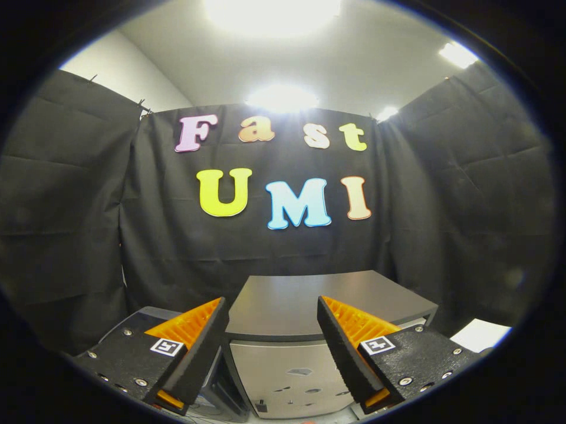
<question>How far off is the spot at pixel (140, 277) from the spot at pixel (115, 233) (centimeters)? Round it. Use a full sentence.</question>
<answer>The distance from the spot at pixel (115, 233) to the spot at pixel (140, 277) is 31 centimeters.</answer>
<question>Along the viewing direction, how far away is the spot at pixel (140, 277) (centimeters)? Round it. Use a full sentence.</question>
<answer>Seen from the camera, the spot at pixel (140, 277) lies at a depth of 78 centimeters.</answer>
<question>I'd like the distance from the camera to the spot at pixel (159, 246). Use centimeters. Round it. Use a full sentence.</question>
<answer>The camera is separated from the spot at pixel (159, 246) by 89 centimeters.</answer>
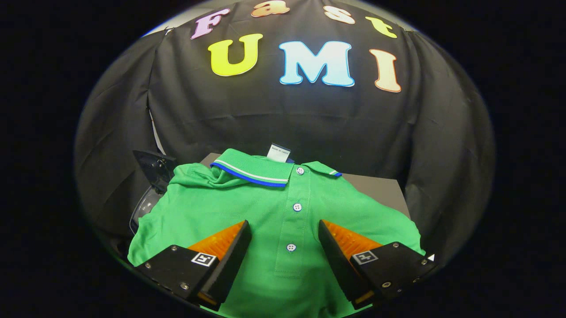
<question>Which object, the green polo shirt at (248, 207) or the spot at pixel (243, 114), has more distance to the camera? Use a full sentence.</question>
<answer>Of the green polo shirt at (248, 207) and the spot at pixel (243, 114), the one sitting further away is the spot at pixel (243, 114).</answer>
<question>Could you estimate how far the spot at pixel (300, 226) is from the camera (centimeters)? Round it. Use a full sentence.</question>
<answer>The photo places the spot at pixel (300, 226) at a depth of 14 centimeters.</answer>
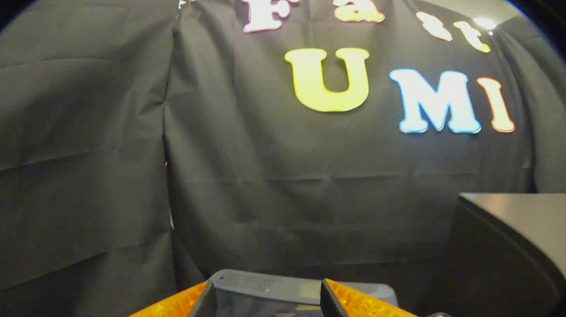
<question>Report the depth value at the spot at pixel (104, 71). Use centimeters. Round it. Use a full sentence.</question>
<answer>The spot at pixel (104, 71) lies at roughly 54 centimeters from the camera.</answer>
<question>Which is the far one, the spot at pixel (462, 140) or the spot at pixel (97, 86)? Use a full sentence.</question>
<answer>Out of the spot at pixel (462, 140) and the spot at pixel (97, 86), the one further from the camera is the spot at pixel (462, 140).</answer>
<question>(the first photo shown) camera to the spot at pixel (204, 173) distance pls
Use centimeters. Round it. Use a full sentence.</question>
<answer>The spot at pixel (204, 173) has a depth from the camera of 106 centimeters.</answer>
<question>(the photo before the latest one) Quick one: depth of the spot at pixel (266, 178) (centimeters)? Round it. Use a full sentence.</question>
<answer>The spot at pixel (266, 178) has a depth from the camera of 18 centimeters.</answer>
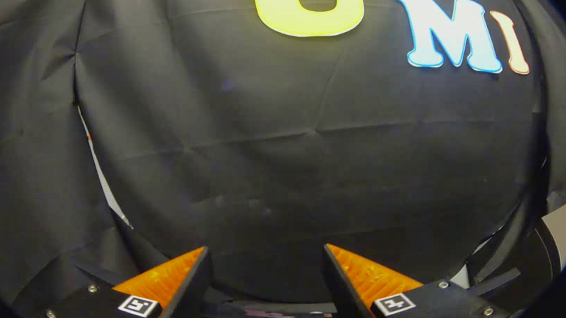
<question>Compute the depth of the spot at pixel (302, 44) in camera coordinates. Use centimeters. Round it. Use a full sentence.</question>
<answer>Along the camera's viewing axis, the spot at pixel (302, 44) is 50 centimeters out.</answer>
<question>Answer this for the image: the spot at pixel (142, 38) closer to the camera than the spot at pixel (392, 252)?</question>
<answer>yep</answer>
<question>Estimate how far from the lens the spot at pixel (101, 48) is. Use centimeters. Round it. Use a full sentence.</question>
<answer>The spot at pixel (101, 48) appears at a camera distance of 37 centimeters.</answer>
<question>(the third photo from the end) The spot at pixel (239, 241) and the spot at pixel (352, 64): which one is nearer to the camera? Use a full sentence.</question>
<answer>The nearer to the camera, of the spot at pixel (239, 241) and the spot at pixel (352, 64), is the spot at pixel (239, 241).</answer>
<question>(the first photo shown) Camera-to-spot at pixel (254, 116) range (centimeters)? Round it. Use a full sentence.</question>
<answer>From the lens, the spot at pixel (254, 116) is about 117 centimeters away.</answer>
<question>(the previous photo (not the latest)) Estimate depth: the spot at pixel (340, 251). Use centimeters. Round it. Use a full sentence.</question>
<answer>The z-distance from the camera to the spot at pixel (340, 251) is 77 centimeters.</answer>
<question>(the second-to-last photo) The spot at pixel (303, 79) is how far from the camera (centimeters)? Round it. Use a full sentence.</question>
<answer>The spot at pixel (303, 79) is at a depth of 83 centimeters.</answer>
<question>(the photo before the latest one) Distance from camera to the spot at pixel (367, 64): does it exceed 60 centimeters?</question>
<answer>yep</answer>
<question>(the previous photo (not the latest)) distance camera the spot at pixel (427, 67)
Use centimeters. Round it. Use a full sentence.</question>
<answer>The z-distance from the camera to the spot at pixel (427, 67) is 72 centimeters.</answer>
